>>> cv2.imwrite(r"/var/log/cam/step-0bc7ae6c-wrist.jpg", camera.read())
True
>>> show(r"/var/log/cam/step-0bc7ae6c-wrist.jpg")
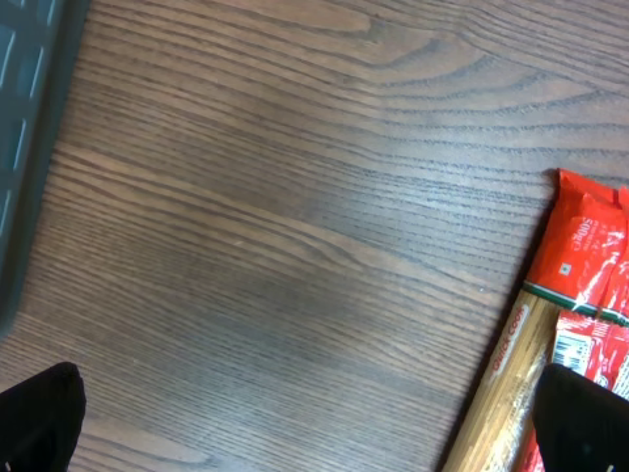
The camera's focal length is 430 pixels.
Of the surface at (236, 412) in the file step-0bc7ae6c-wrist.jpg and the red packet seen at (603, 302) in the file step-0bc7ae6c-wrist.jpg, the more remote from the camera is the surface at (236, 412) in the file step-0bc7ae6c-wrist.jpg.
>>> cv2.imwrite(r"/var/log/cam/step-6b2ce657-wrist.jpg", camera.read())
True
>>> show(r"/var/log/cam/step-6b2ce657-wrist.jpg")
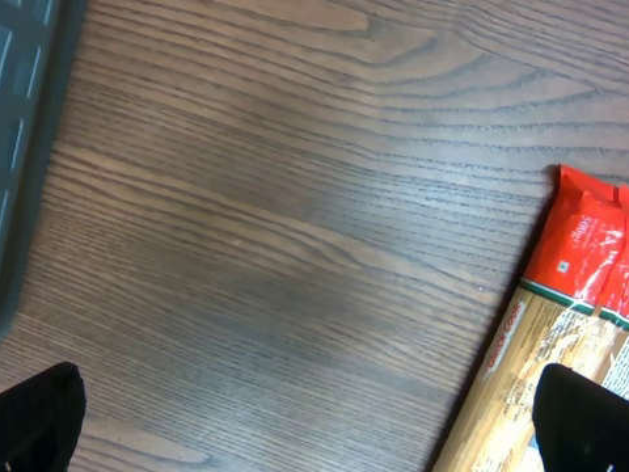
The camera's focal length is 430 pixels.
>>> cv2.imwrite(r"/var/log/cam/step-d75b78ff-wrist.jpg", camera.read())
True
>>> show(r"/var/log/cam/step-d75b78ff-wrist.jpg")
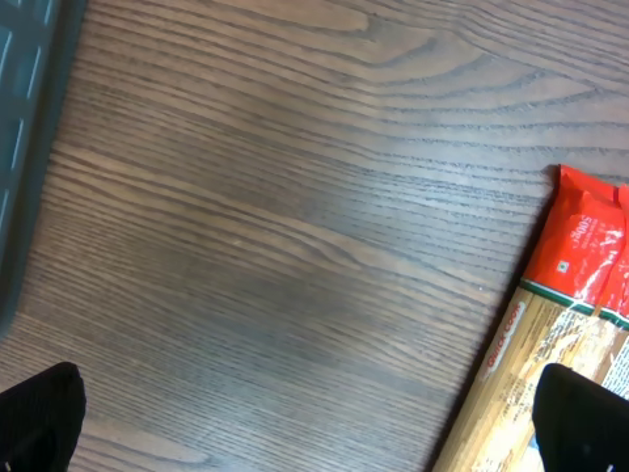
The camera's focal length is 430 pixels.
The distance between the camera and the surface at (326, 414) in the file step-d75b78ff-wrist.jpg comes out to 26.6 cm.
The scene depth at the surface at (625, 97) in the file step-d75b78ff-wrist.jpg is 24.1 cm.
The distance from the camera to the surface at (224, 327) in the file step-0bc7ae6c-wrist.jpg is 26.2 cm.
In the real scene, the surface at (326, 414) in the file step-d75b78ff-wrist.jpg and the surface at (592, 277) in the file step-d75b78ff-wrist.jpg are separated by 17.0 cm, point to point.
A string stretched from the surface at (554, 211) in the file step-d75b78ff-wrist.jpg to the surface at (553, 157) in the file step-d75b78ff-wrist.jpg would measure 3.2 cm.
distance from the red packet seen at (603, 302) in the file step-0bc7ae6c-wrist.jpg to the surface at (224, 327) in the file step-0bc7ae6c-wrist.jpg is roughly 20.7 cm
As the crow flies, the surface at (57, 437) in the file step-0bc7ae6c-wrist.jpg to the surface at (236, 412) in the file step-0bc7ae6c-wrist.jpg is 19.8 cm.
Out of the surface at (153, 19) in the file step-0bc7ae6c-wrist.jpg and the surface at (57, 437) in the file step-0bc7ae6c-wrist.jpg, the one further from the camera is the surface at (153, 19) in the file step-0bc7ae6c-wrist.jpg.
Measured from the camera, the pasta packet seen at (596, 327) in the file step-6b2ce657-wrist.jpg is 22.2 cm away.
